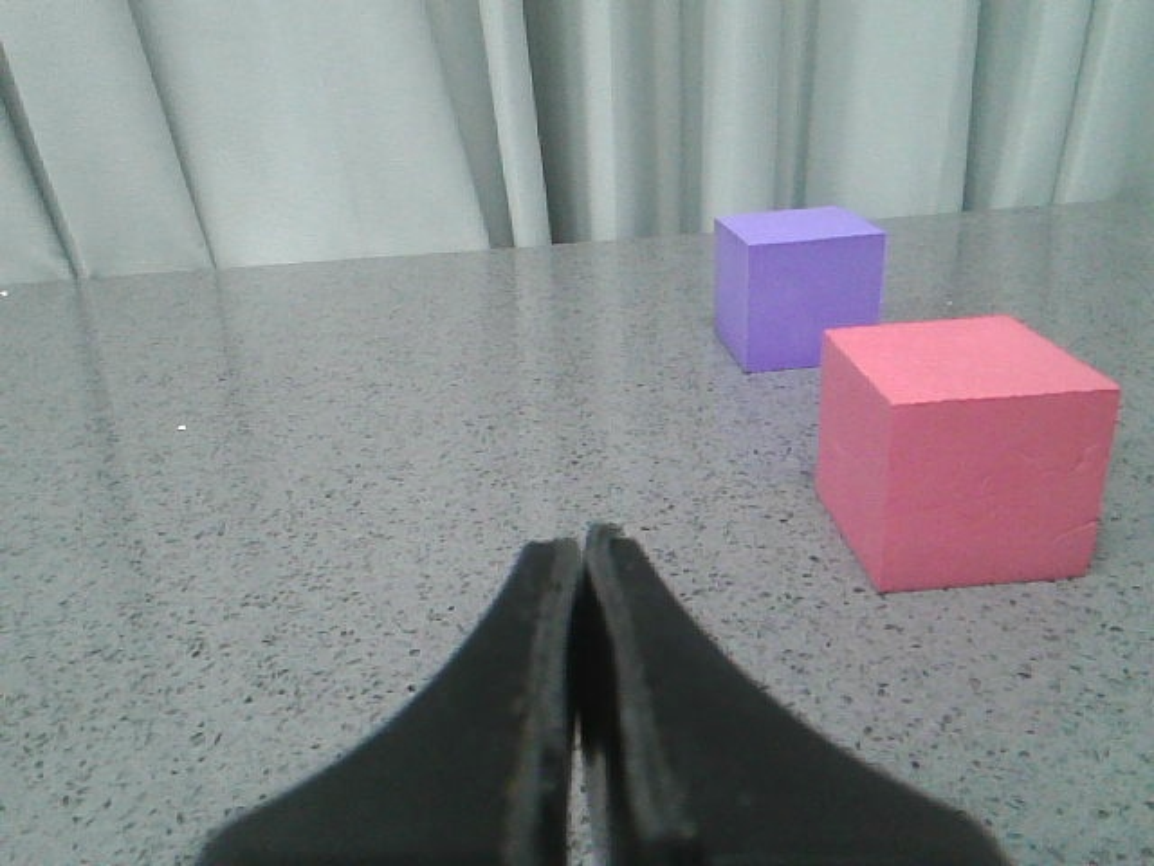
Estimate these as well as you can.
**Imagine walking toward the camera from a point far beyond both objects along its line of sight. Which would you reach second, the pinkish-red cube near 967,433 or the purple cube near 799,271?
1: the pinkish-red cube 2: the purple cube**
1: the pinkish-red cube

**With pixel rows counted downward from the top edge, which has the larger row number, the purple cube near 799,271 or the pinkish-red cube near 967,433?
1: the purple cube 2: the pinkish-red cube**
2: the pinkish-red cube

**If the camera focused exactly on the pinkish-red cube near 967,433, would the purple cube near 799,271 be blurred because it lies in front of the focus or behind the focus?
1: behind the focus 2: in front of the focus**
1: behind the focus

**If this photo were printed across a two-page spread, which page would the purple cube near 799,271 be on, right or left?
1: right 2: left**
1: right

